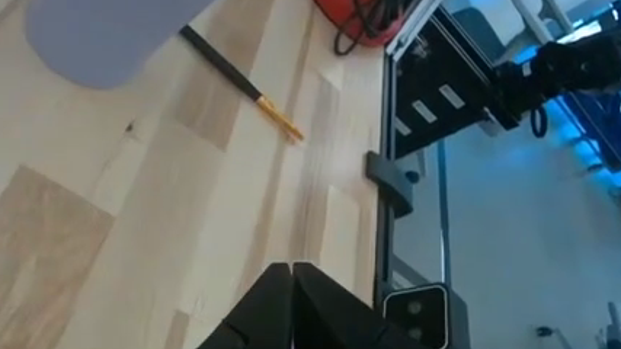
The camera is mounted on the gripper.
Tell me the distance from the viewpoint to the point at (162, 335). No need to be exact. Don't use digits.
Two hundred two millimetres.

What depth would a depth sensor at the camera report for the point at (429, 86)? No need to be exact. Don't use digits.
Six hundred seventy-four millimetres.

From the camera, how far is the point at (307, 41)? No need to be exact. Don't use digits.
Four hundred five millimetres.

